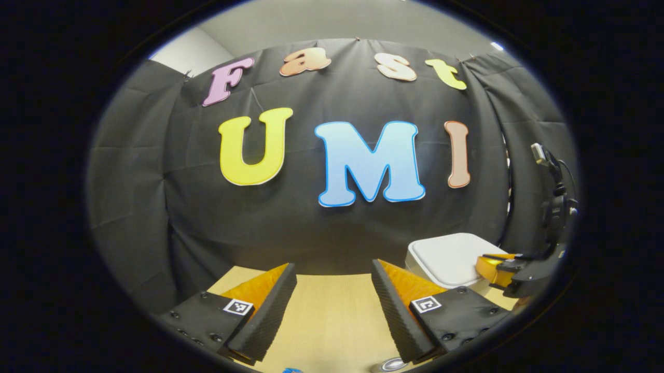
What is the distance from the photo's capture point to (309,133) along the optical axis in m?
0.571

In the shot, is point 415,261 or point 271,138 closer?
point 415,261

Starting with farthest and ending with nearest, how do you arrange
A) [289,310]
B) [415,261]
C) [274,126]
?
[274,126] → [289,310] → [415,261]

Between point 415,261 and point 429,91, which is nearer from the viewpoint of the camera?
point 415,261

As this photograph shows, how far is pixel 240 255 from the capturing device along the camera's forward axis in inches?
25.15

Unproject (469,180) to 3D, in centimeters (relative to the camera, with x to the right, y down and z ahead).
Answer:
(49.2, -4.6, 45.2)

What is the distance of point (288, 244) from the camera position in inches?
24.01

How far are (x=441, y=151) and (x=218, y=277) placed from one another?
129.4 cm

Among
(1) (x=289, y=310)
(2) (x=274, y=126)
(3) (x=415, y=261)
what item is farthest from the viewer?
(2) (x=274, y=126)

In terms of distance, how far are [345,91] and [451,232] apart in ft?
2.440

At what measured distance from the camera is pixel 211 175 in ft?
1.924

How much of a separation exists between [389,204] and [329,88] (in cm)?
56.2

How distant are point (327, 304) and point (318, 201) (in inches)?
17.14

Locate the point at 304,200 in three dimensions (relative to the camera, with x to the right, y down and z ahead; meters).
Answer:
(-0.106, 0.037, 0.594)

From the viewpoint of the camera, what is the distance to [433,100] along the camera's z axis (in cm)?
46.1

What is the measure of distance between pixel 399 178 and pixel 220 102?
892 mm

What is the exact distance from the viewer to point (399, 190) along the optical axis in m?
0.556

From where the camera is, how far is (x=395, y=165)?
548 millimetres

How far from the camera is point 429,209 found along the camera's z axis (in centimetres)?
53.7

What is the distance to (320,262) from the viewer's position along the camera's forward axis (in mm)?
618

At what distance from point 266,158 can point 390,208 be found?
0.503 meters

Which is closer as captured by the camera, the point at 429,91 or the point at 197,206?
the point at 429,91

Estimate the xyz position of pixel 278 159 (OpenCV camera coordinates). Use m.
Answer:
(-0.196, -0.130, 0.563)
